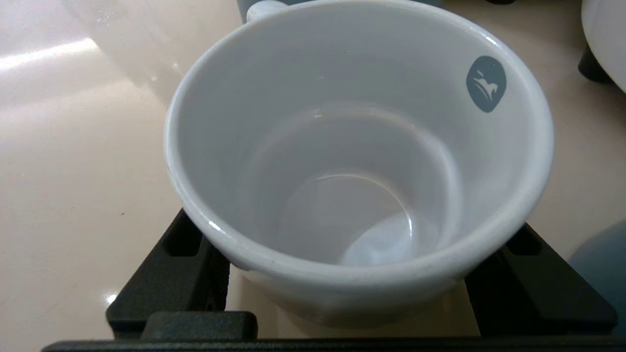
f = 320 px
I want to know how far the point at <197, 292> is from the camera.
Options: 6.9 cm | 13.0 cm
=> 6.9 cm
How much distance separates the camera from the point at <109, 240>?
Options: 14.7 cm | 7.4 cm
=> 14.7 cm
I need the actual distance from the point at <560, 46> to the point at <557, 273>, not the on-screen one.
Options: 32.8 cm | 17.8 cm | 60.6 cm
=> 17.8 cm
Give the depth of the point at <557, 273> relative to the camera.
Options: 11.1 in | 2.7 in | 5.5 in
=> 2.7 in
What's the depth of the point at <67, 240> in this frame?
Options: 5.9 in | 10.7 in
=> 5.9 in
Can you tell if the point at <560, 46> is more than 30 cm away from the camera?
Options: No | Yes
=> No
